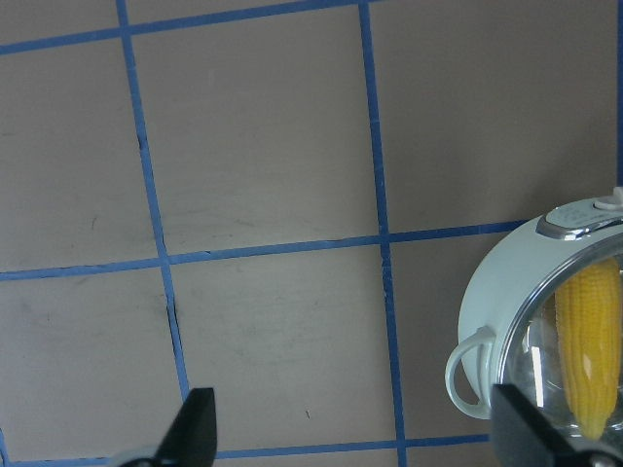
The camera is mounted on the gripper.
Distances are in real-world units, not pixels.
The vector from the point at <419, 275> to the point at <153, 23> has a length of 37 centimeters.
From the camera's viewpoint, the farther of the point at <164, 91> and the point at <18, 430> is the point at <18, 430>.
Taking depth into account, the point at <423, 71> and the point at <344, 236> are 18 centimeters apart.
